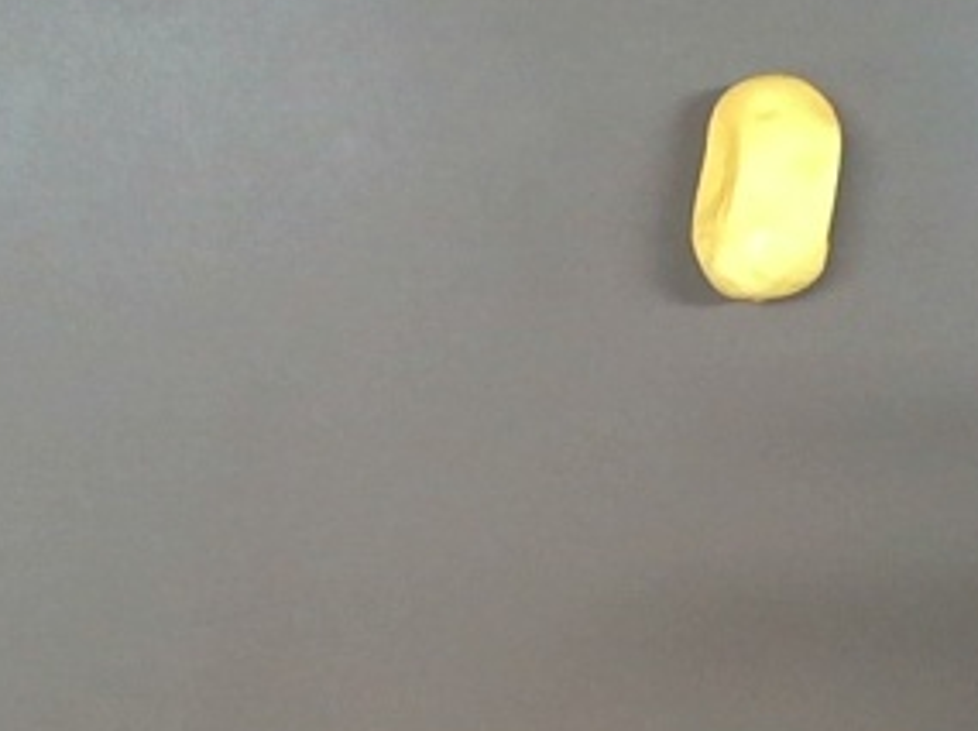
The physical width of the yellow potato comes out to 56 mm.
